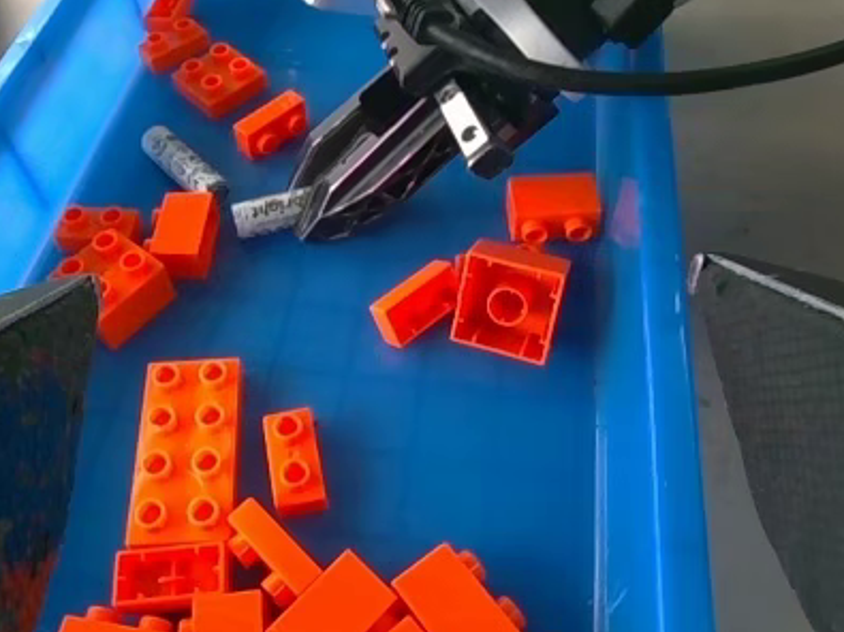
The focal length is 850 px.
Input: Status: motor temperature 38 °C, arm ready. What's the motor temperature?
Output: The motor temperature is 38 °C.
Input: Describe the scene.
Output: Orange toy bricks of several shapes lie scattered in a blue plastic tray. A dark mechanical gripper with a black cable reaches in from the top, its tips at one of two pale printed cylinders. Dark gripper fingers also show at the left and right edges.
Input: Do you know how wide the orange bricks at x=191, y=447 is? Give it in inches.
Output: about 1.2 inches
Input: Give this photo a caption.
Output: A robotic gripper reaches into a blue tray of scattered orange toy bricks.
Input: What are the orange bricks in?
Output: The orange bricks are in a blue tray.
